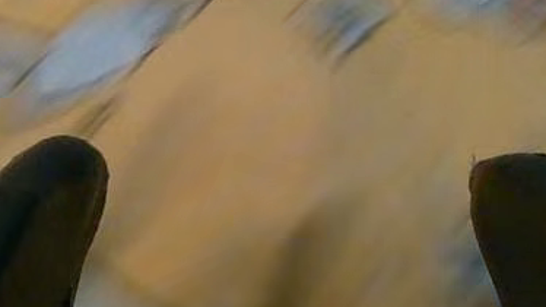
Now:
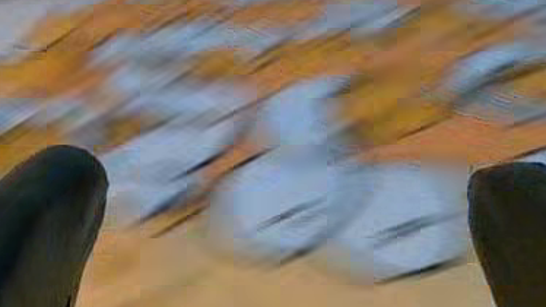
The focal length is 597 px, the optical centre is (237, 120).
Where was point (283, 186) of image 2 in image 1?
out of view
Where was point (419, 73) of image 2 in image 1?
out of view
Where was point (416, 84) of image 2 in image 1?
out of view
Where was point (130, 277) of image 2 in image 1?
out of view
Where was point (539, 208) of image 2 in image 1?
on the gripper
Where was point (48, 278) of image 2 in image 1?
on the gripper
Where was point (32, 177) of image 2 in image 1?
on the gripper
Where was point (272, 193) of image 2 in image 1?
out of view
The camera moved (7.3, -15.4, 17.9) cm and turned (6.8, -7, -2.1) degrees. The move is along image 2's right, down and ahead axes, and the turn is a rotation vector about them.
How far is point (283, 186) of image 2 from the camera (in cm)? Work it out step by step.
Match in image 1: out of view, so can't triangulate
Estimated depth ~ 43.4 cm
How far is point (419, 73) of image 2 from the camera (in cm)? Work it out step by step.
Match in image 1: out of view, so can't triangulate
Estimated depth ~ 60.0 cm
